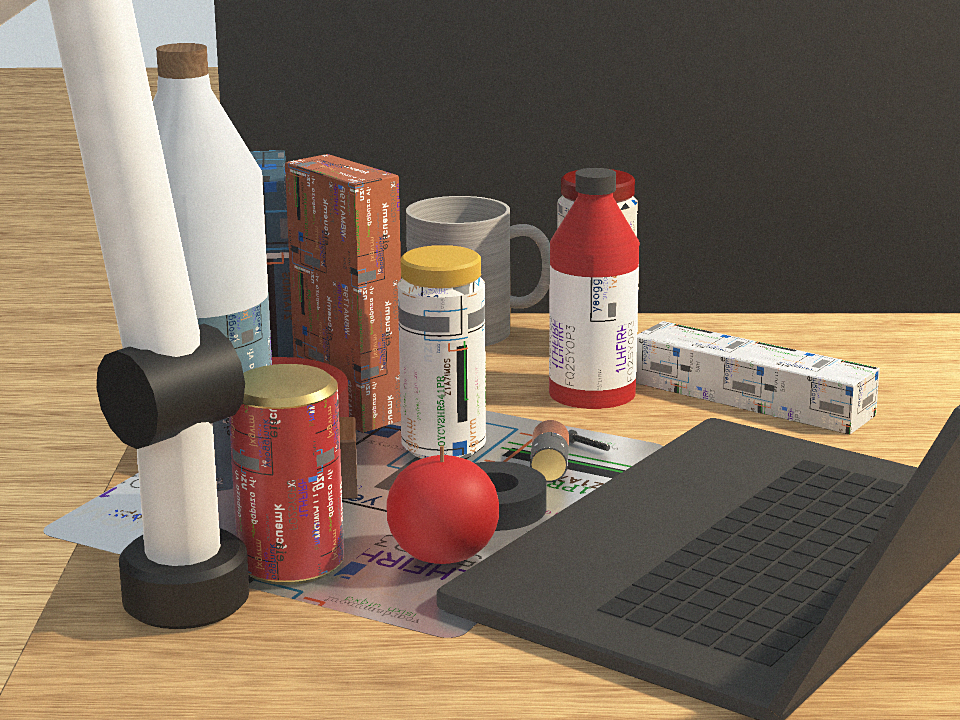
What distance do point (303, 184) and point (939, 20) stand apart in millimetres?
743

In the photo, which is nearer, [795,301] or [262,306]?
[262,306]

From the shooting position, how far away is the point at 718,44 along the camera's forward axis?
1.744 meters

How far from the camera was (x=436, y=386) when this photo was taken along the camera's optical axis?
4.072 feet

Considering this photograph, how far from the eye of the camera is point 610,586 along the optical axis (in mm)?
1062

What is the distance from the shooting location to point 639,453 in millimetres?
1278

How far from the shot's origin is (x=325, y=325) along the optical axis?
132.1 cm

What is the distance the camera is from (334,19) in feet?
5.715

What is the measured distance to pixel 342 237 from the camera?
1.278 m

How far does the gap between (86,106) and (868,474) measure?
22.57 inches

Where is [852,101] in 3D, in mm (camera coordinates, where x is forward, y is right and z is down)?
(1761, 365, -253)

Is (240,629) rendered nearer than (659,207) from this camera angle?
Yes

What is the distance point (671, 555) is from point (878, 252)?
804 mm

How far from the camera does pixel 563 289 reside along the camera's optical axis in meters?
1.337

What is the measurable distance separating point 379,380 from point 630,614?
351 mm

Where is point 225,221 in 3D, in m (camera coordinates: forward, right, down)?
(1.072, -0.152, -0.083)

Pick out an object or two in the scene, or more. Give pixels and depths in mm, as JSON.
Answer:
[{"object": "box", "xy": [347, 278], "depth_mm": 1285}, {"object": "laptop", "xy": [727, 564], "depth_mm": 1088}]

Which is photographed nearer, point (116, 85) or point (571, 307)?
point (116, 85)
